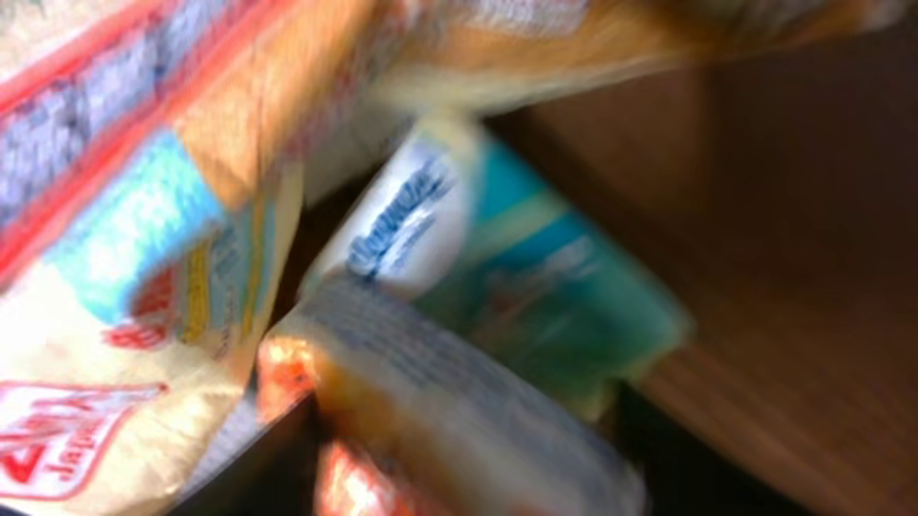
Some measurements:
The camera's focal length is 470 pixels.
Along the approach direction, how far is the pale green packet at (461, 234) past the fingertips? Roughly 0.02 m.
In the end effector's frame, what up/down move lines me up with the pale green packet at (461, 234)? Up: 0.04 m.
